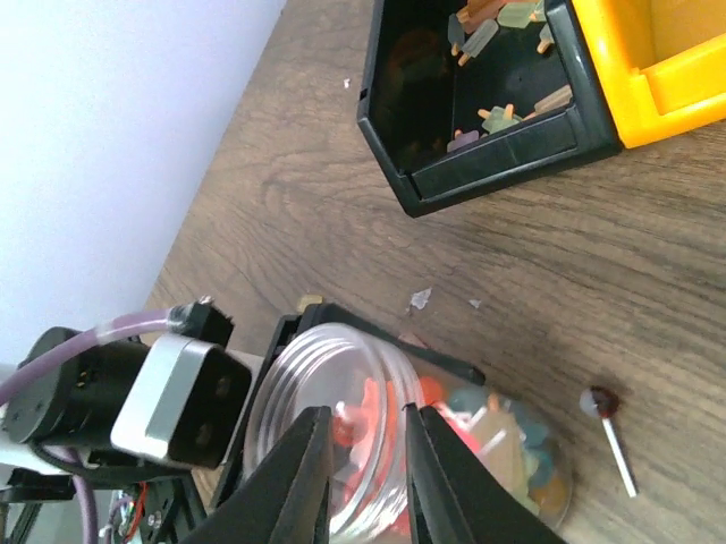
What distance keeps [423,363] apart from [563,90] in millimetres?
175

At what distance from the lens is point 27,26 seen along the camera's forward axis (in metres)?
0.547

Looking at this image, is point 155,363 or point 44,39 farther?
point 44,39

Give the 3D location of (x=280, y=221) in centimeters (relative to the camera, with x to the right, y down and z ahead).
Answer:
(-8.1, -5.1, 44.8)

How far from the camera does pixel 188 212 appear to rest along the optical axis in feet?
2.185

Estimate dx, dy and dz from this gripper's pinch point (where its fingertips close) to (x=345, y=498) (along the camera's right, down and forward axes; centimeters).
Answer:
(-0.6, 3.2, 3.4)

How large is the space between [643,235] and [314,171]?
0.299 meters

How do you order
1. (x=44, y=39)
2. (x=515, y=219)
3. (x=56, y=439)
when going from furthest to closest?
1. (x=44, y=39)
2. (x=515, y=219)
3. (x=56, y=439)

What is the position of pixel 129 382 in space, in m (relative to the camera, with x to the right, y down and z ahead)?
(-0.115, 0.055, 0.219)

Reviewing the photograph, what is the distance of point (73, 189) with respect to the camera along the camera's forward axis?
24.64 inches

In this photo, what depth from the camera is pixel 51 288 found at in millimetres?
651

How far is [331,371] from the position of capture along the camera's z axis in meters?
0.149

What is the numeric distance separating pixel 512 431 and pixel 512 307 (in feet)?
0.268

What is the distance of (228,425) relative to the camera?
0.178 meters

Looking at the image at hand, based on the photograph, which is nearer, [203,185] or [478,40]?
[478,40]

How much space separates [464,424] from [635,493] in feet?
0.245

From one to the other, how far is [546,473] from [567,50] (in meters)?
0.170

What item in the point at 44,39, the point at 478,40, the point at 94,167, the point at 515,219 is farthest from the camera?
the point at 94,167

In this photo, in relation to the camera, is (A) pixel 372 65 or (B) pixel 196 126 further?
(B) pixel 196 126

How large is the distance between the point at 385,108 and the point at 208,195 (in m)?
0.437

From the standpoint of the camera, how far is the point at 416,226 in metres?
0.305

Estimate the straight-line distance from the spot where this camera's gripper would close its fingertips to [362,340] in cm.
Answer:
4.8

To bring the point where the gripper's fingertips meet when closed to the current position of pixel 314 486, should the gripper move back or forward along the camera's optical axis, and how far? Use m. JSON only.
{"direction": "back", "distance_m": 0.017}

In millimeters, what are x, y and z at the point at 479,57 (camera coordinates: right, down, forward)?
(84, -152, 310)

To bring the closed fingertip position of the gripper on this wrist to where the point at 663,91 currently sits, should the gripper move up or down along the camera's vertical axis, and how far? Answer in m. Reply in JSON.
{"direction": "up", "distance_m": 0.104}

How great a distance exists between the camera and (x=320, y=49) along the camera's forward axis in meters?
0.509

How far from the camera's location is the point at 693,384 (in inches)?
6.63
